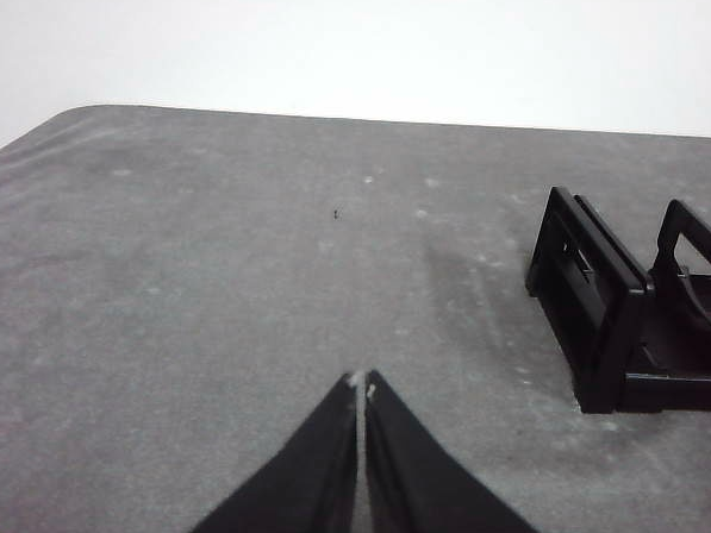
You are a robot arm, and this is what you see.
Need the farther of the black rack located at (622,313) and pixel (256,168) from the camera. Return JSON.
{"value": "pixel (256,168)"}
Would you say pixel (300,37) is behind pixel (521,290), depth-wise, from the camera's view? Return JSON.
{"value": true}
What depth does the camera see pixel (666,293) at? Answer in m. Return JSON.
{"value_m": 0.368}
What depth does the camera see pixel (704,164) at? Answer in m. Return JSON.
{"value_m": 0.629}
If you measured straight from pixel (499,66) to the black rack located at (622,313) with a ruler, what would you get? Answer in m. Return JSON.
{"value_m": 0.507}
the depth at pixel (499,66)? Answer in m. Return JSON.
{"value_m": 0.679}
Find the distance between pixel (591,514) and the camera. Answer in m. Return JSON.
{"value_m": 0.239}
